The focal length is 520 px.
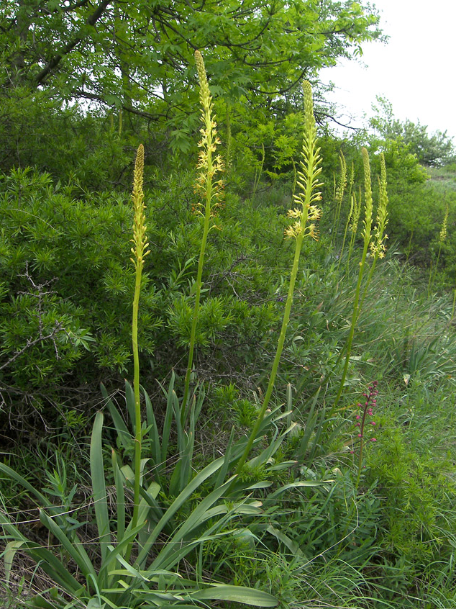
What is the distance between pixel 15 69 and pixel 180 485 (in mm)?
3830

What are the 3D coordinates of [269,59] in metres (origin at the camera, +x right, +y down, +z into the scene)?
(0.43, -2.58, 5.61)

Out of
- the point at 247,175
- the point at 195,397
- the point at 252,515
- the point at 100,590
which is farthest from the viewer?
the point at 247,175

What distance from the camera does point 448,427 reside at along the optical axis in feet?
13.9

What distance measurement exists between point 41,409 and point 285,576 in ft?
4.84

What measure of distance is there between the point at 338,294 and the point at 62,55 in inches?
141

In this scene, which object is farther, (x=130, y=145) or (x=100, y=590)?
(x=130, y=145)

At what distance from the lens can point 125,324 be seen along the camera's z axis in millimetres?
2961

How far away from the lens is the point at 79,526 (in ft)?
7.76

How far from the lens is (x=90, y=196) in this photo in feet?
11.7

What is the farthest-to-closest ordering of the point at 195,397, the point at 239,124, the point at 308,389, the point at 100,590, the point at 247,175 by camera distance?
the point at 247,175
the point at 239,124
the point at 308,389
the point at 195,397
the point at 100,590

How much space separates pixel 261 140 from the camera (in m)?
6.88

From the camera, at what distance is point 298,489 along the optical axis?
2.96 meters

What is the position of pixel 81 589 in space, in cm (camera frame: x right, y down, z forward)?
(-58, 114, 199)

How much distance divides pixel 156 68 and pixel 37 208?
2.57m

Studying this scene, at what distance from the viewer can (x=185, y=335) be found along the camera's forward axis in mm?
2958

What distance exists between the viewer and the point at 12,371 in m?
2.75

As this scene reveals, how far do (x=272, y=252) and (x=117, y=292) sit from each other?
6.15 ft

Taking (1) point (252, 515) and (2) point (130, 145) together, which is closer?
(1) point (252, 515)

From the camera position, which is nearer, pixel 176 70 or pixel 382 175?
pixel 382 175

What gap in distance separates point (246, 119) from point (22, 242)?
468 centimetres

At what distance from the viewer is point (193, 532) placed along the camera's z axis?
2.41 meters

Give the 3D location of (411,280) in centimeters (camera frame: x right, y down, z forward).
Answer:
(279, -36, 796)
